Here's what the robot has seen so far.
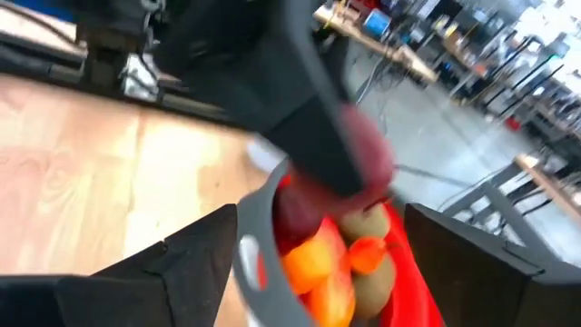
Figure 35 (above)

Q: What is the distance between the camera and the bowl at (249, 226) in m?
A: 0.19 metres
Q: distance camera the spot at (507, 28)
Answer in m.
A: 4.62 metres
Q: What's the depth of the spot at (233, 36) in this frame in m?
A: 0.10 metres
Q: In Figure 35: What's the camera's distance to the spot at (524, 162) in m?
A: 2.08 metres
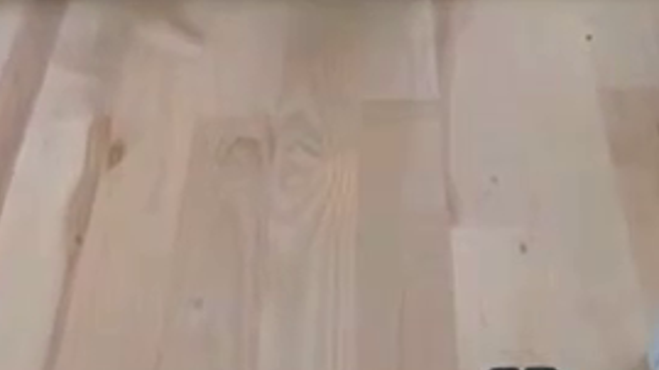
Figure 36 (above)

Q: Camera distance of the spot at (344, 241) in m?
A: 0.41 metres
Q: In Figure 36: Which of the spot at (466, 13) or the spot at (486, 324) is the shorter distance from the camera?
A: the spot at (486, 324)
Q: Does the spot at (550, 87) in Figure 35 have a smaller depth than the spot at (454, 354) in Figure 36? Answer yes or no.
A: no
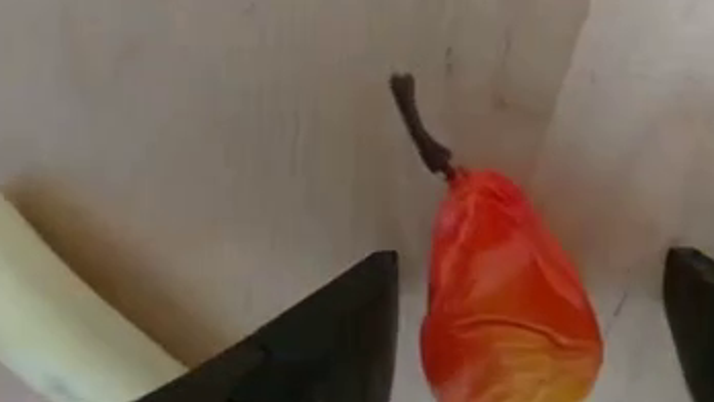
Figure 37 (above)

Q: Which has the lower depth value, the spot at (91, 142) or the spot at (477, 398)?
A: the spot at (477, 398)
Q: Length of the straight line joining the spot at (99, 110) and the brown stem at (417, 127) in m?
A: 0.05 metres
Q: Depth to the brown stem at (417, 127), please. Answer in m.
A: 0.10 metres
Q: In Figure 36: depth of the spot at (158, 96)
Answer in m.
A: 0.49 metres
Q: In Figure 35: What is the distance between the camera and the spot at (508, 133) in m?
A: 5.04 metres
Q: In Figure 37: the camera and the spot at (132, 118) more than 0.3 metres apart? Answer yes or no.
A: no
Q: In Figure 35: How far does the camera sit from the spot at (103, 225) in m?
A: 0.35 metres
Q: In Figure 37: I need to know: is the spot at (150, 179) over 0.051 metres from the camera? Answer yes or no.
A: yes
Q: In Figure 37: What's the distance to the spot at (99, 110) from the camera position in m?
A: 0.12 metres
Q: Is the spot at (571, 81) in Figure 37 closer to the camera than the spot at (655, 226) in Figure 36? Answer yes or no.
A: yes
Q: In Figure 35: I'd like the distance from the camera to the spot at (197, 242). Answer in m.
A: 0.07 metres
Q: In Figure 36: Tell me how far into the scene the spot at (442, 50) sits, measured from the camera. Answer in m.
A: 0.49 metres
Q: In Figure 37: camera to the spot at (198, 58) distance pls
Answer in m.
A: 0.11 metres
